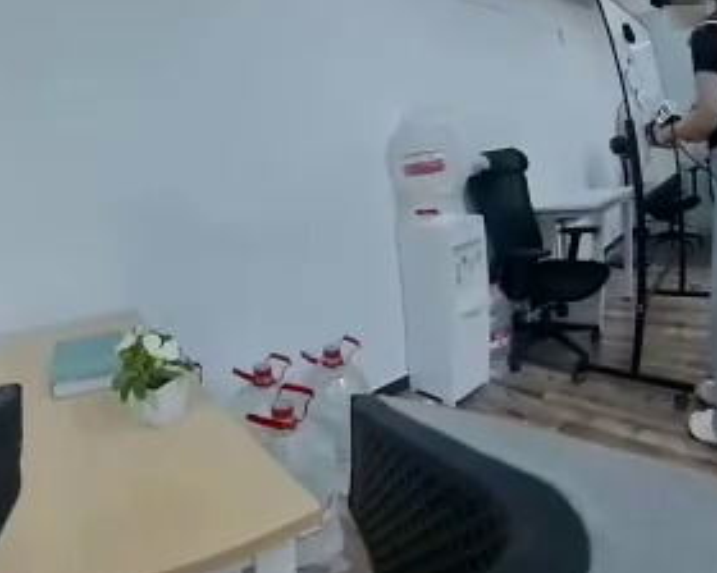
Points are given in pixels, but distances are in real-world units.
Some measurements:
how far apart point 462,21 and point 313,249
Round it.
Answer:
Approx. 1.8 m.
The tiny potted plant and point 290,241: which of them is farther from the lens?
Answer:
Point 290,241.
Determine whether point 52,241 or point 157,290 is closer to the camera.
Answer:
Point 52,241.
